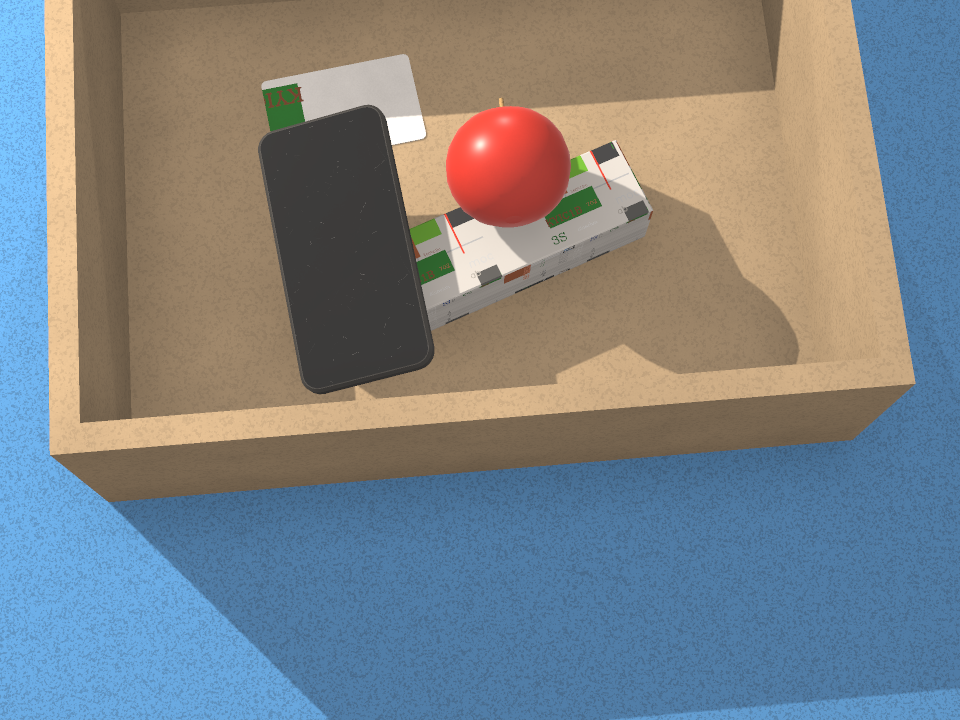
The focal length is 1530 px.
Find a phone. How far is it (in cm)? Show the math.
Position in the image: (345, 250)
Endpoints: (316, 119), (371, 381)
Span in pixels = sqrt((371 - 316)**2 + (381 - 119)**2) = 268 px
Physical span ~ 14.5 cm
Depth = focal length * physical span / span in pixels = 1530 * 14.5 / 268 = 82.8 cm
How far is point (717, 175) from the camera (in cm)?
86.3
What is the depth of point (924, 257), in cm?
85.4
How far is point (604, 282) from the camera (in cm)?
84.5
